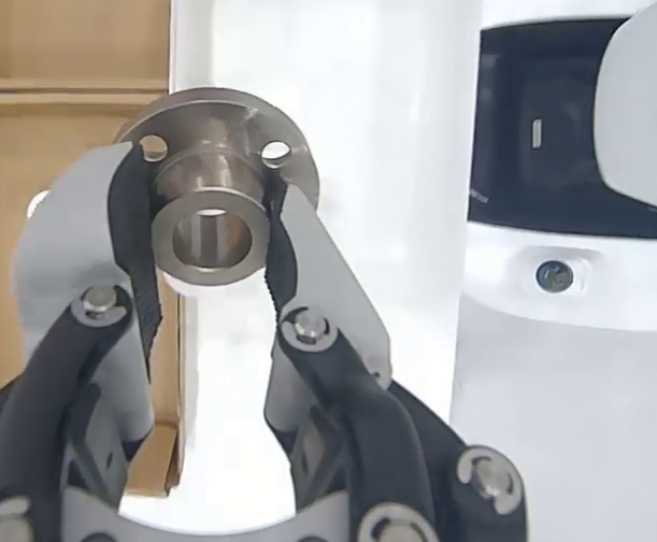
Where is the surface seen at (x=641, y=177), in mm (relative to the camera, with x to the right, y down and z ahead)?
(242, -74, 450)

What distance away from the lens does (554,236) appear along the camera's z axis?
81.4 cm

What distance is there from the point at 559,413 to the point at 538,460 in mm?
116

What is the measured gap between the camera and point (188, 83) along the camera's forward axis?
351 mm

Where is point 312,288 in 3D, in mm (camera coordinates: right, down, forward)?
(-3, 3, 102)

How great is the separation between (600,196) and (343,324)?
87.9 centimetres

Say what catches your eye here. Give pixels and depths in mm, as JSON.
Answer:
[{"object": "metal flanged bushing", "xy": [208, 209], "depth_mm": 115}]

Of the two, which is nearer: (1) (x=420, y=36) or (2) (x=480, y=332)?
(1) (x=420, y=36)

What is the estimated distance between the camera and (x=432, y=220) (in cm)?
45.3

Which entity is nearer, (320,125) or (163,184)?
(163,184)

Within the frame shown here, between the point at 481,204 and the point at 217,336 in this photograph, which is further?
the point at 481,204

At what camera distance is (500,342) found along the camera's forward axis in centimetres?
121.3

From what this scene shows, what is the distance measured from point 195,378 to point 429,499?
0.418m

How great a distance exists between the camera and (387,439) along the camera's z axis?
7.9 cm

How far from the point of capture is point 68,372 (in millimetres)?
76

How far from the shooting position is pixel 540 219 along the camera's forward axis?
845 mm

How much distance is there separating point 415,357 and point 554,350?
2.818 feet

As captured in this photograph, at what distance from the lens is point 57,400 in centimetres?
7.2
